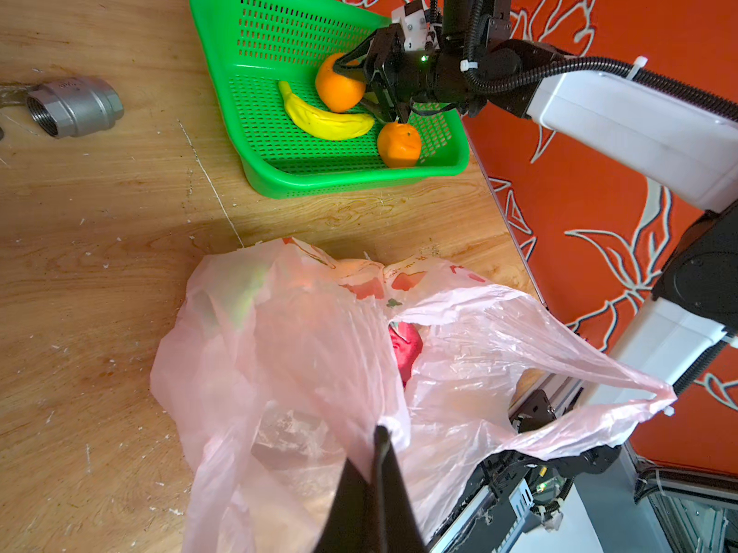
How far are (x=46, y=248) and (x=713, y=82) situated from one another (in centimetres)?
86.7

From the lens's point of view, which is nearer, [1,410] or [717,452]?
[1,410]

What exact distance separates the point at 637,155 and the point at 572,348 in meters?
0.17

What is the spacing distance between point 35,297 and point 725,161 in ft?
1.89

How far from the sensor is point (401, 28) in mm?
371

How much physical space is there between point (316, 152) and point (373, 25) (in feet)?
0.69

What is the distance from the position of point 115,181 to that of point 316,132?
25.8 centimetres

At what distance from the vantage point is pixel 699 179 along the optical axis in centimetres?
25.2

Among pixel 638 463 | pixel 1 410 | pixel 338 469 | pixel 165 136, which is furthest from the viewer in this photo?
pixel 638 463

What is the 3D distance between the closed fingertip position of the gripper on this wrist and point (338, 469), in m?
0.12

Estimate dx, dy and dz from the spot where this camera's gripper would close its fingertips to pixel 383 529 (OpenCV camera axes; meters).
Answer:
(0.003, -0.002, -0.035)

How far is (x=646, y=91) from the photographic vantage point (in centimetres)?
25.9

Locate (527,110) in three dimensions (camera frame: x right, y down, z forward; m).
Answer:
(0.164, -0.160, 0.317)

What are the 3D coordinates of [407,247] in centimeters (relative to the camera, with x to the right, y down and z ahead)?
(6.5, -4.6, 51.6)

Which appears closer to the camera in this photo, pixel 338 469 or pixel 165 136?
pixel 338 469

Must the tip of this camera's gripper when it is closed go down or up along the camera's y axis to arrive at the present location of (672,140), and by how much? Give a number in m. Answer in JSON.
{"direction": "up", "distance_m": 0.154}

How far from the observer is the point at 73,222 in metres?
0.29

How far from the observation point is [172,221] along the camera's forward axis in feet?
1.12

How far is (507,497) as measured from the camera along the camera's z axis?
1.531 ft

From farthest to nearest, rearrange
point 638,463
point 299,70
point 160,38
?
point 638,463, point 299,70, point 160,38

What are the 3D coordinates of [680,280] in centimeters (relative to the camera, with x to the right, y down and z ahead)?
(25.9, 0.3, 25.9)

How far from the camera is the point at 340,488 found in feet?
0.23

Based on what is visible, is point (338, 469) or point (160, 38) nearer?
point (338, 469)

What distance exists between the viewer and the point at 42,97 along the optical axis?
0.27m

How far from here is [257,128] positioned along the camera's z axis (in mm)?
426

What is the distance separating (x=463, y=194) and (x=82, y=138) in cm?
59.1

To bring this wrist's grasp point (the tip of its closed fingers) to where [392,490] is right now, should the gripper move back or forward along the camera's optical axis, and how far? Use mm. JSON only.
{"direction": "back", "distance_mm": 26}
